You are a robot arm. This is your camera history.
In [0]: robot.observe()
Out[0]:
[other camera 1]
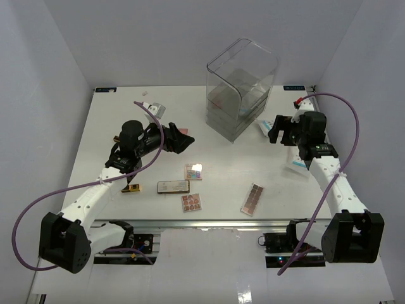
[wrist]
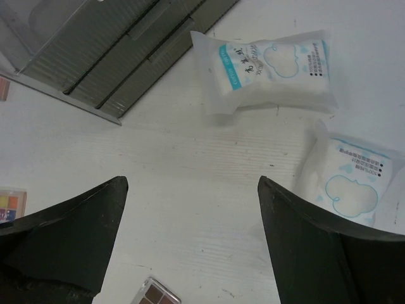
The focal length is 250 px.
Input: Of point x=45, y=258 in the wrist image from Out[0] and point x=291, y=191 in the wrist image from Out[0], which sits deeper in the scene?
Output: I think point x=291, y=191 in the wrist image from Out[0].
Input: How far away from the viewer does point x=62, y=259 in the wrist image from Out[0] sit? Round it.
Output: The camera is 8 cm from point x=62, y=259 in the wrist image from Out[0].
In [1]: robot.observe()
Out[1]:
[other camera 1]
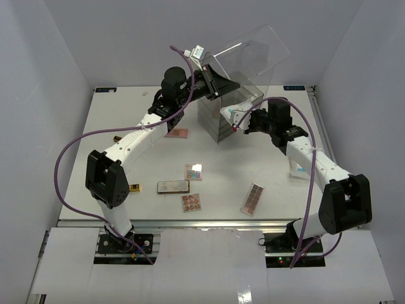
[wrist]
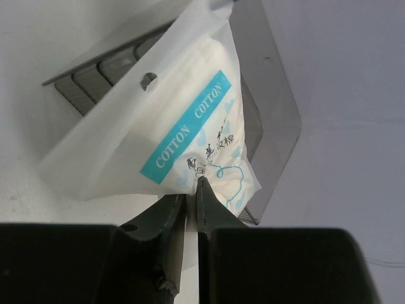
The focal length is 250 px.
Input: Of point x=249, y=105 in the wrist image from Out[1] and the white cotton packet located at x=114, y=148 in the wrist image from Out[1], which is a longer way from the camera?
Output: Point x=249, y=105 in the wrist image from Out[1] sits farther back.
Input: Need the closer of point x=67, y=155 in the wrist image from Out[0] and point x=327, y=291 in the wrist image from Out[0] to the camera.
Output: The closer one is point x=327, y=291 in the wrist image from Out[0].
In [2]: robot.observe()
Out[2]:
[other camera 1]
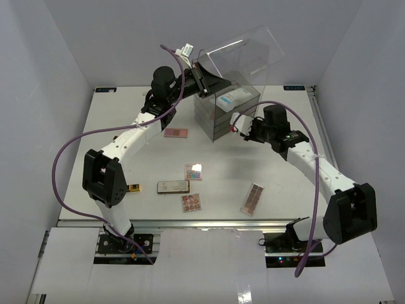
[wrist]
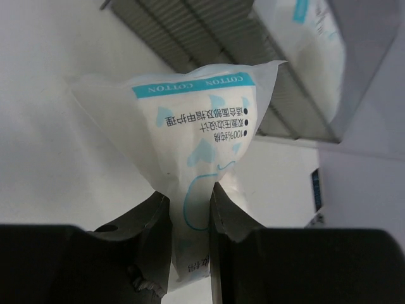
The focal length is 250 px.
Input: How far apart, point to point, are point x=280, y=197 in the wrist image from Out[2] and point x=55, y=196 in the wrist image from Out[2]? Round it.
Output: Approximately 39 cm.
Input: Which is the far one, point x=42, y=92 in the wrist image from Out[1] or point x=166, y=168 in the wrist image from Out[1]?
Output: Point x=42, y=92 in the wrist image from Out[1] is further.
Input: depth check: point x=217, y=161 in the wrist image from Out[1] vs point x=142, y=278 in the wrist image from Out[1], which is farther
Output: Point x=217, y=161 in the wrist image from Out[1] is further away.
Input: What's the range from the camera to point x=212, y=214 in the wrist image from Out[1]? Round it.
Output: Depth: 9 cm.
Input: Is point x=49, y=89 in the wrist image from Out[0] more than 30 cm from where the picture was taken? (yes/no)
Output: No
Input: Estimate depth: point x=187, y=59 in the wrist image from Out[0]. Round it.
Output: Close to 34 cm.
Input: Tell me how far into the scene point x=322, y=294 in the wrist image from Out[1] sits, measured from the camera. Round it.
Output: Roughly 3 cm from the viewpoint.
